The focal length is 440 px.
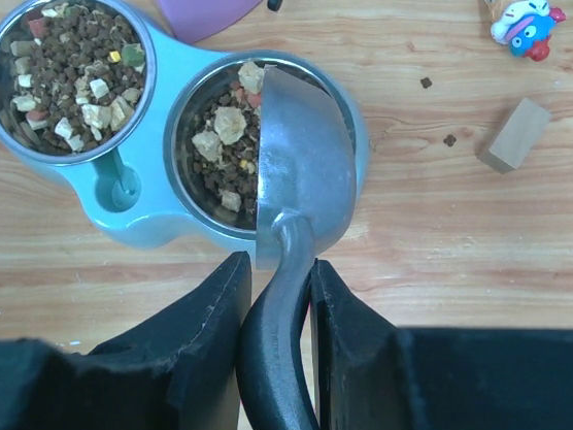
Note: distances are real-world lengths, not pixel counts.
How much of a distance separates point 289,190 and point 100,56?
245mm

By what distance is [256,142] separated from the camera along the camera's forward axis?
12.82 inches

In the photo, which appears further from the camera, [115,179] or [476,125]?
[476,125]

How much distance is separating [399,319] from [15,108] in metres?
0.334

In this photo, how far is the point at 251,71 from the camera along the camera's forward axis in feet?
1.015

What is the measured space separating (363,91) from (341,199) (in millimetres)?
220

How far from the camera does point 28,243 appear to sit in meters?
0.368

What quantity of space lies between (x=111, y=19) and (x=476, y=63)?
0.286 metres

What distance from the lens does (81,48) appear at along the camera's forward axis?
32.1cm

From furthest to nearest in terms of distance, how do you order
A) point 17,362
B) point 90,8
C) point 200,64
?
point 90,8 > point 200,64 > point 17,362

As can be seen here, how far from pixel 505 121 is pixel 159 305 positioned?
30.1 centimetres

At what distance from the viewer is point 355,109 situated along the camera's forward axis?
323 millimetres

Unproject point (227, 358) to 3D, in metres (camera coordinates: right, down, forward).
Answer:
(-0.013, 0.032, 0.101)

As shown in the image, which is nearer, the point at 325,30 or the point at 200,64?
the point at 200,64

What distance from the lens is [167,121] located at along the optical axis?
31.0 centimetres

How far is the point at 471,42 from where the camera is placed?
0.352 m

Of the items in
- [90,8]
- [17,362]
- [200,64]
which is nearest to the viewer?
[17,362]

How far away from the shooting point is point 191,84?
12.26 inches

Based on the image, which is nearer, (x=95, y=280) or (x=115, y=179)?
(x=115, y=179)

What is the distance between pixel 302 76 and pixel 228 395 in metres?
0.250

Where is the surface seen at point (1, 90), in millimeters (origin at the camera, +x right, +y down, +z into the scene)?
(-215, -94, 336)

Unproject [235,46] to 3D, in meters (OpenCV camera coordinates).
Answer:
(-0.042, -0.140, 0.369)

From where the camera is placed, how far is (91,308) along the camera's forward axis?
1.175 ft
